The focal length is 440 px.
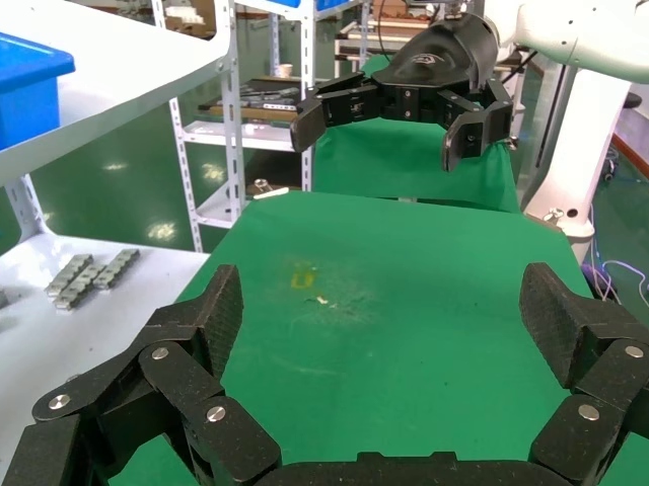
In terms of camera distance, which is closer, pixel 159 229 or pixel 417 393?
pixel 417 393

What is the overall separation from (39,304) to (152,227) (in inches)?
58.40

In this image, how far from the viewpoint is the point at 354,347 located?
53.0 centimetres

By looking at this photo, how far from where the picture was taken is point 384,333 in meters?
0.550

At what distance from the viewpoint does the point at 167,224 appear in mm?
2192

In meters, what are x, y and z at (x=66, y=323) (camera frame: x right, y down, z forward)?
(-0.401, 0.126, 0.705)

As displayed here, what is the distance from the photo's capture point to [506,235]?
0.748 meters

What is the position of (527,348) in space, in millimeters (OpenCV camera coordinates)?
(253, 132, 531)

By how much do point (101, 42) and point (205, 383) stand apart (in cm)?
65.8

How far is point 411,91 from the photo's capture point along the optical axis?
0.327 metres

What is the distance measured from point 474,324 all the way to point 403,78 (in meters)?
0.356

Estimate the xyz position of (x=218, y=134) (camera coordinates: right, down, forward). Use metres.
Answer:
(-0.335, -0.347, 1.428)

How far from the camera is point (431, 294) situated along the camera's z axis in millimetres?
615

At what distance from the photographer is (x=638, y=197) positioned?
2.530 metres

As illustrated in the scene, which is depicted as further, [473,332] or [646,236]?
[646,236]

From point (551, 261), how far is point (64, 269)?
0.827 meters

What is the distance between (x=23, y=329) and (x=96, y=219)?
66.57 inches

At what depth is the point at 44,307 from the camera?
733mm

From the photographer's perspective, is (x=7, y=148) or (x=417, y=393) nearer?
(x=7, y=148)

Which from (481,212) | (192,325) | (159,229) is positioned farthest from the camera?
(159,229)

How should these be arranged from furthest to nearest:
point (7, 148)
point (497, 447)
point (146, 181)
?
point (146, 181) > point (497, 447) > point (7, 148)

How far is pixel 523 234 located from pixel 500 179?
48.8cm

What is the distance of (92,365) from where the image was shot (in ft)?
2.085
